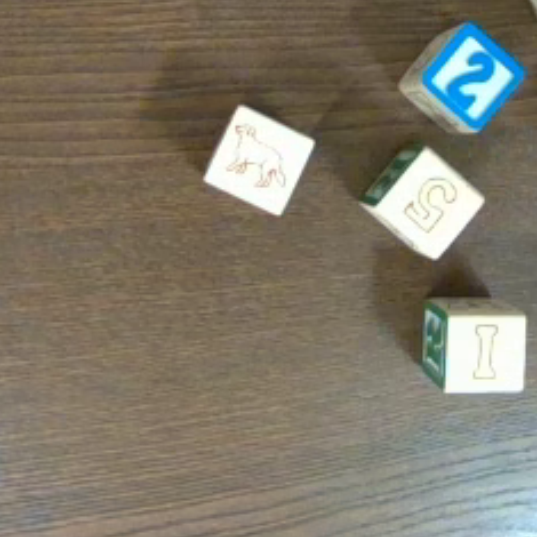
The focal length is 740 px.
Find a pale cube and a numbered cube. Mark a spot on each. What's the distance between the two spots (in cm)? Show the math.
Pale cube: pixel (471, 325), depth ≈ 27.4 cm
Numbered cube: pixel (419, 197), depth ≈ 27.0 cm
Difference in the image plane ≈ 5.2 cm
Depth difference = 27.4 − 27.0 = 0.4 cm
Distance = √(difference in the image plane² + depth difference²) = √(5.2² + 0.4²) = 5.2 cm
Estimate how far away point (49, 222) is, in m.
0.286
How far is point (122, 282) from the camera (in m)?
0.290
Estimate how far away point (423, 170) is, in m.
0.270
